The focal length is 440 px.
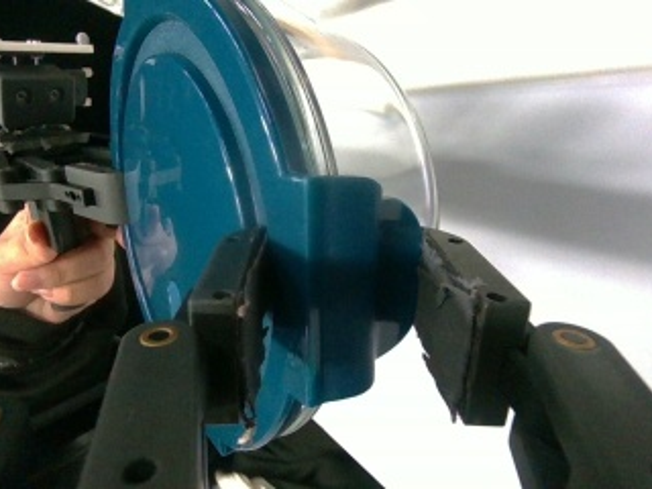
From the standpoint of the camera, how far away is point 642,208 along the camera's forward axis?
20.6cm

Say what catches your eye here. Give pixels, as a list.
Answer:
- lid (180, 182)

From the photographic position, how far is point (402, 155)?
0.542ft

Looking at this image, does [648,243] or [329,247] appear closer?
[329,247]

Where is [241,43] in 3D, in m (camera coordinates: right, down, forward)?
(-0.018, -0.043, 0.094)

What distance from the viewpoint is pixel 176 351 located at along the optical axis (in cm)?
6.1

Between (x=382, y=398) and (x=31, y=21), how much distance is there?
1.140 meters

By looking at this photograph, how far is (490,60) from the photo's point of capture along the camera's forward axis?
0.886ft

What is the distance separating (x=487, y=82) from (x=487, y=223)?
0.085 metres

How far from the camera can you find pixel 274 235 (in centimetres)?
9.6

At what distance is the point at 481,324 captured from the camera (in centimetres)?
7.3

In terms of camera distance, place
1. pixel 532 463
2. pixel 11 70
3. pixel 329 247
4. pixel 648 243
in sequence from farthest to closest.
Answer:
1. pixel 11 70
2. pixel 648 243
3. pixel 329 247
4. pixel 532 463

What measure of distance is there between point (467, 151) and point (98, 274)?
0.261 m

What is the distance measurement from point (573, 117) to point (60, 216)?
0.984ft

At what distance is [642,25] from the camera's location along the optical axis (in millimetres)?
211

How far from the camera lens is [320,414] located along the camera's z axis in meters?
0.327

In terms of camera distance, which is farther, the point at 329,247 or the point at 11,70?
the point at 11,70

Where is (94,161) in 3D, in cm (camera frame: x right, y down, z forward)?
(-13.9, -5.0, 25.6)
